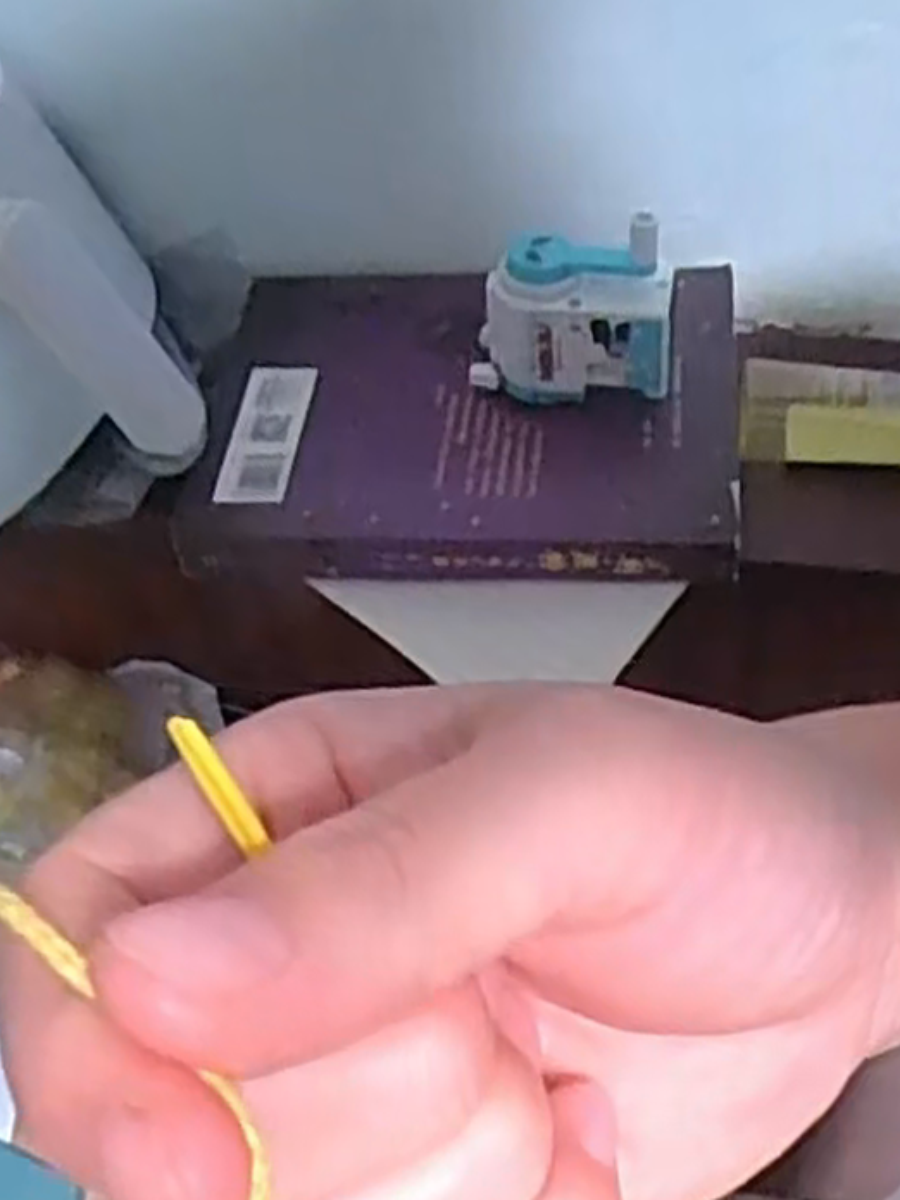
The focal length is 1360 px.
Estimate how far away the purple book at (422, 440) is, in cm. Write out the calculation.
Opposite edges: (174, 504), (738, 494)
Physical span ≈ 25.7 cm
Apparent span = √((738 − 174)² + (504 − 494)²) = 564 px
Depth = focal length × physical span / apparent span = 1360 × 25.7 / 564 = 62.0 cm
